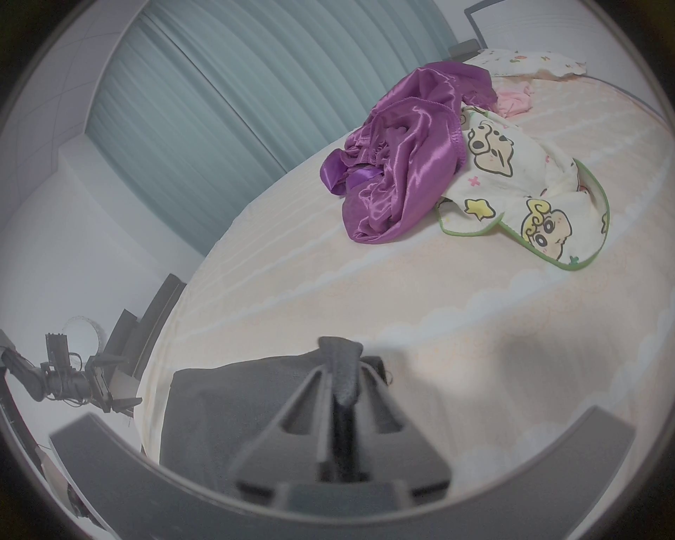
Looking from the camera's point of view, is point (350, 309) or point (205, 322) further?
point (205, 322)

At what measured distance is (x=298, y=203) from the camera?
41.4 cm

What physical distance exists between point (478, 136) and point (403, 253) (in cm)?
10.9

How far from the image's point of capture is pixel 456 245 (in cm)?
11.9

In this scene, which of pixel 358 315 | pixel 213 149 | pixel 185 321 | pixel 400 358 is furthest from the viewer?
pixel 213 149

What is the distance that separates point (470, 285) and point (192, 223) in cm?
247.8

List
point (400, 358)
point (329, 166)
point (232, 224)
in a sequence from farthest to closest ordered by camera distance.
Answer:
point (232, 224), point (329, 166), point (400, 358)

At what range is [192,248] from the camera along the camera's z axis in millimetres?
1954

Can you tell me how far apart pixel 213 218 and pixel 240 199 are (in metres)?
0.457

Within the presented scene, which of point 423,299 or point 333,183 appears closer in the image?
point 423,299

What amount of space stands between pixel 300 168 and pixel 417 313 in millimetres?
1000

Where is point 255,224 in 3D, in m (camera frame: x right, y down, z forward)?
(-0.268, -0.151, 0.561)

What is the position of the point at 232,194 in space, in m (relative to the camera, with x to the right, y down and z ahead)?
(-1.016, -0.735, 1.543)

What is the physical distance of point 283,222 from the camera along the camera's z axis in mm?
380

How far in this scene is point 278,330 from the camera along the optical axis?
171 millimetres

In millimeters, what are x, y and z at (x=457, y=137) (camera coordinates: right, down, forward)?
(80, -89, 91)

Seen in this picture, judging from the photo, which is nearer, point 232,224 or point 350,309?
point 350,309

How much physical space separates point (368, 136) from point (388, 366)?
0.783 ft

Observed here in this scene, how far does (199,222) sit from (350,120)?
73.55 inches

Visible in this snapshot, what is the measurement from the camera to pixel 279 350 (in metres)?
0.154

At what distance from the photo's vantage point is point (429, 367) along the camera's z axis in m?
0.084

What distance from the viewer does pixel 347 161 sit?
23.8cm

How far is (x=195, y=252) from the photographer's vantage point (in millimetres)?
1991
